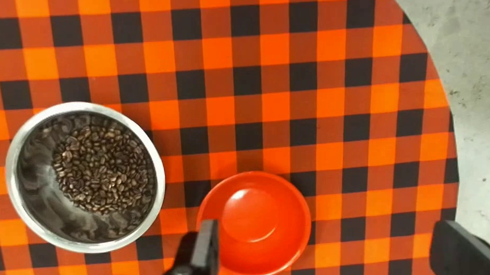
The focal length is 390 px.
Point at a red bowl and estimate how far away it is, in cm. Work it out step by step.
Location: (256, 203)
Opposite edges: (230, 177), (284, 268)
Size in pixels = √((284 - 230)² + (268 - 177)²) = 106 px
Actual size ≈ 16.2 cm
Depth = focal length × actual size / size in pixels = 390 × 16.2 / 106 = 59.6 cm
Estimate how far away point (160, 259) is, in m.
0.61
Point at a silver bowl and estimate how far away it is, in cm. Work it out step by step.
Location: (87, 232)
Opposite edges: (6, 177), (164, 177)
Size in pixels = 164 - 6 = 158 px
Actual size ≈ 20.1 cm
Depth = focal length × actual size / size in pixels = 390 × 20.1 / 158 = 49.6 cm
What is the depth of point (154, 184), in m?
0.51
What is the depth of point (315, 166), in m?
0.59
